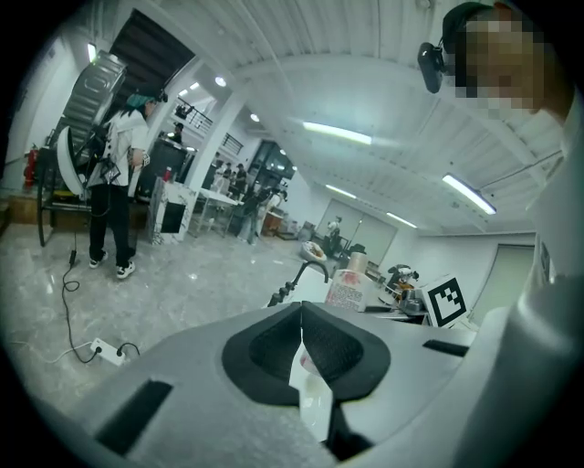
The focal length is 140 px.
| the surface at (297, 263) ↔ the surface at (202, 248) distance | 2.11 m |
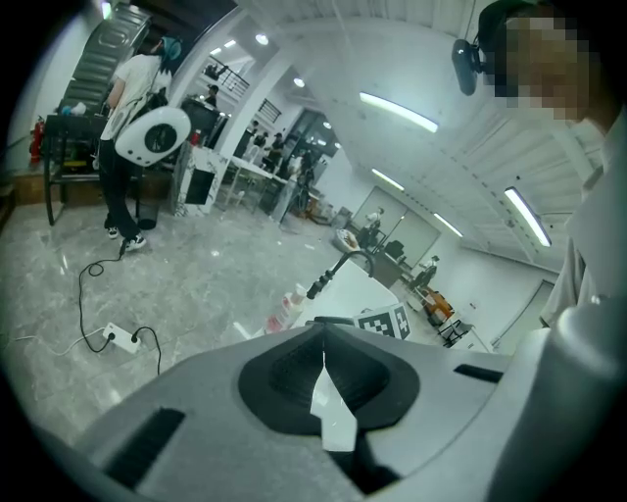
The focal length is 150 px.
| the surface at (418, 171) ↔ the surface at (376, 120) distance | 1.72 m |
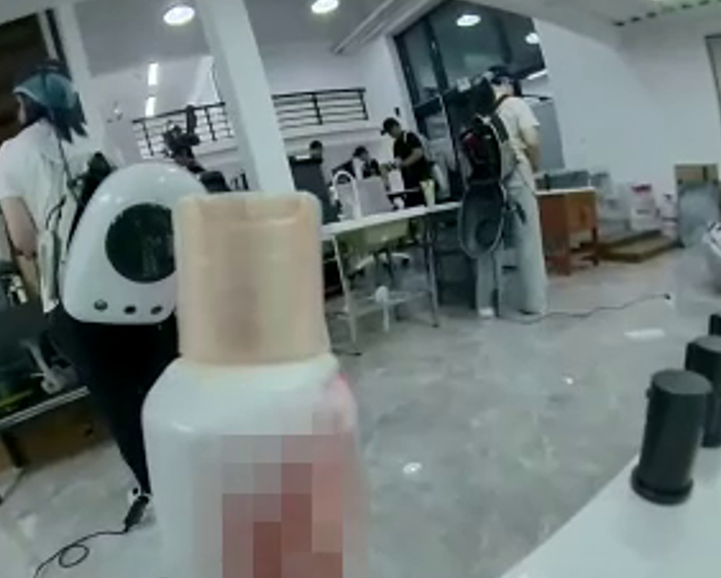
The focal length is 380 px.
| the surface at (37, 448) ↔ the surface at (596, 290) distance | 4.08 m |
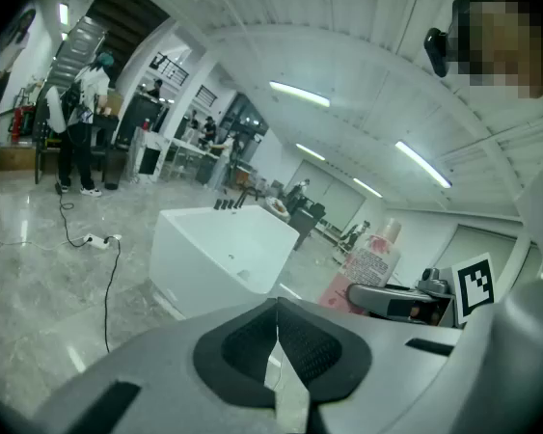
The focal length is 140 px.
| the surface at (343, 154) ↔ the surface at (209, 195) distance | 4.24 m |
